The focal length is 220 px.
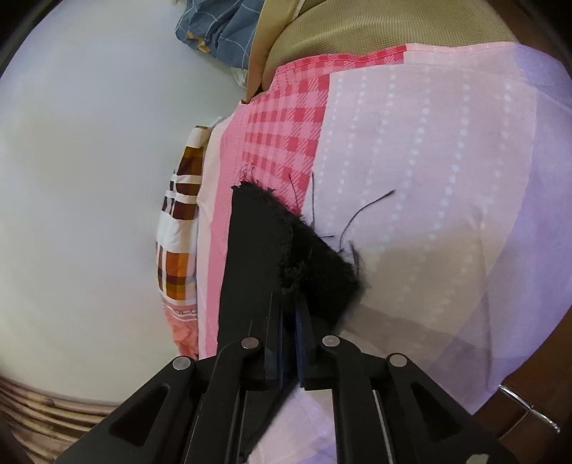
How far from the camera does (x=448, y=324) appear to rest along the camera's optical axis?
74mm

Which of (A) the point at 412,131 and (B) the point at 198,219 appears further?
(B) the point at 198,219

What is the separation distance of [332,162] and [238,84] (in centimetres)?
69.6

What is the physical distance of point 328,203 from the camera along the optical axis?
135 mm

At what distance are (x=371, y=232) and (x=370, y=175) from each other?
30mm

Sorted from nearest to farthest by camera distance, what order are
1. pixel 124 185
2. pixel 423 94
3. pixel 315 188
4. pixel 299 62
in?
pixel 423 94 → pixel 315 188 → pixel 299 62 → pixel 124 185

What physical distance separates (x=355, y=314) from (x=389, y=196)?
0.069 meters

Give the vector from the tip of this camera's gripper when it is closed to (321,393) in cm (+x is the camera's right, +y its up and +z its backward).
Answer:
(2.5, -7.7, -0.4)

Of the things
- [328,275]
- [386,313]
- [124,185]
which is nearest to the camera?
[386,313]

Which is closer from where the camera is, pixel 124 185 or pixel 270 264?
pixel 270 264

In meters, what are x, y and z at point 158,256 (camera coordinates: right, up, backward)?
(-0.429, -0.049, -0.652)

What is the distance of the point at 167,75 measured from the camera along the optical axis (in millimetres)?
476

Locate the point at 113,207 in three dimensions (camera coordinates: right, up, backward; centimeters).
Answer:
(-59.7, 11.6, -58.1)

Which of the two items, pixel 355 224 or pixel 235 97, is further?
pixel 235 97

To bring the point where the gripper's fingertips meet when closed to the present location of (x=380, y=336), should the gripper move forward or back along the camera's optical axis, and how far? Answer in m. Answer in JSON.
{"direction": "back", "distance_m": 0.025}

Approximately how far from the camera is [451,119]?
6.4cm

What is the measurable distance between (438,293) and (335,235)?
0.229 ft

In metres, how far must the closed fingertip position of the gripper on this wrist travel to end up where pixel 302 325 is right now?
0.037

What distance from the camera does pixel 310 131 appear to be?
14.7cm

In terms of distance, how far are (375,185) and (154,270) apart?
2.804 feet

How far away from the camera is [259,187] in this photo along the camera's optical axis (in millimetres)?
219

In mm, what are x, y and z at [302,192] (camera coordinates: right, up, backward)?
(12, 36, -158)

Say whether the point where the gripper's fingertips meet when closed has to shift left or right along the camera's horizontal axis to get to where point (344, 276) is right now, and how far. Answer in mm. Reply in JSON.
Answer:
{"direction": "right", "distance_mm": 31}

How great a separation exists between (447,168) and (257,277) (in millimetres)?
174

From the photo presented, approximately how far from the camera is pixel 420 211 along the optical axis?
8.5 centimetres

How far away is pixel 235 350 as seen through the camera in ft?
0.246

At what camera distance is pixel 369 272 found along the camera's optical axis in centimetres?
11.1
